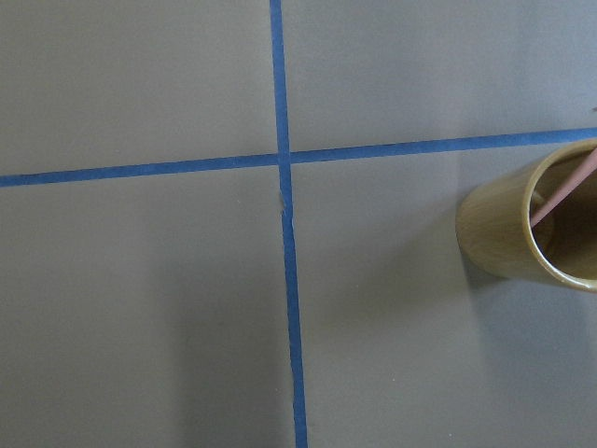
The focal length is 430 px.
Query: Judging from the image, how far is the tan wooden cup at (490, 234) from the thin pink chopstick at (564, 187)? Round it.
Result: About 5 centimeters.
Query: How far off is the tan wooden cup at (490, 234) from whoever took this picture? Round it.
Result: Close to 28 centimeters.
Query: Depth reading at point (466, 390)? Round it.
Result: 35 centimeters.
